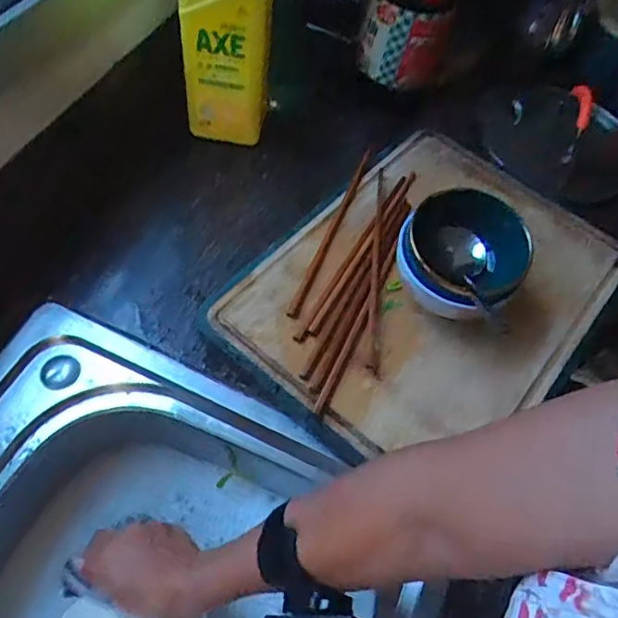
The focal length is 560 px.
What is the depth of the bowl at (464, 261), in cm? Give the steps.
Endpoints: (396, 253), (532, 253)
Actual size ≈ 12.6 cm
Size in the image = 532 - 396 = 136 px
Distance from the camera = focal length * actual size / size in the image = 560 * 12.6 / 136 = 51.9 cm
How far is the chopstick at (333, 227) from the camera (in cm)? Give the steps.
Endpoints: (369, 148), (290, 317)
Actual size ≈ 19.1 cm
Size in the image = sqrt((369 - 290)^2 + (317 - 148)^2) = 187 px
Distance from the camera = focal length * actual size / size in the image = 560 * 19.1 / 187 = 57.2 cm
